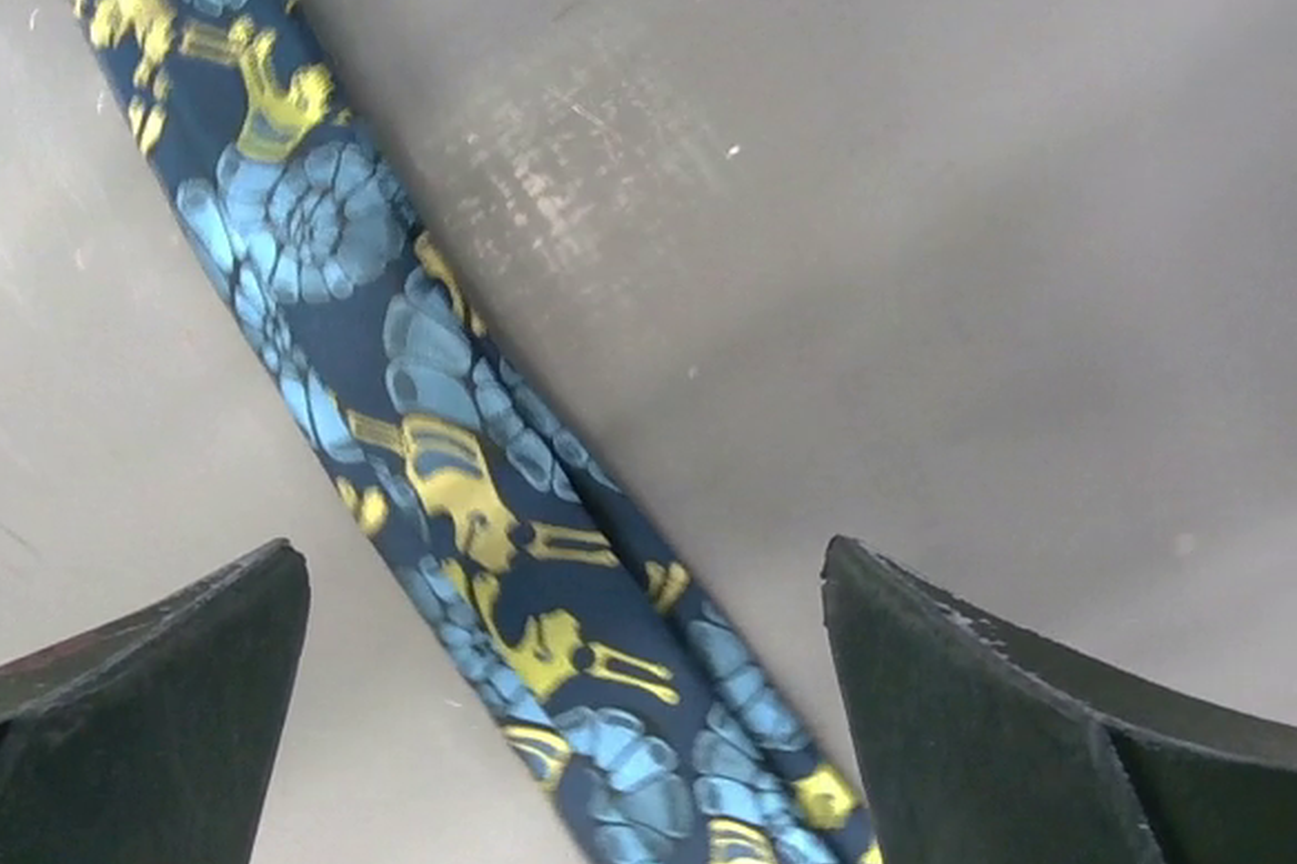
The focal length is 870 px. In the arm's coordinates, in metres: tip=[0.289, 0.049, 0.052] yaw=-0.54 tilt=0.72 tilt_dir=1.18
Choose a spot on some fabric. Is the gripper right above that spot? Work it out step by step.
Fabric: pixel (722, 827)
Where the gripper would land: (581, 535)
Gap right in the picture: about 0.029 m
Gap up in the picture: about -0.062 m
Picture right, in the arm's axes = (cos(yaw), sin(yaw)) = (cos(-0.54), sin(-0.54)) = (0.858, -0.514)
Picture up, in the arm's axes = (-sin(yaw), cos(yaw)) = (0.514, 0.858)
Move = gap right * picture right + gap up * picture up = 0.029 * (0.858, -0.514) + (-0.062) * (0.514, 0.858) = (-0.007, -0.068) m
Target = tip + move = (0.289, 0.049) + (-0.007, -0.068) = (0.282, -0.019) m
Distance to move = sqrt((-0.007)^2 + (-0.068)^2) = 0.068 m
Lined up (within 0.02 m)? 0.068 >= 0.02, so no
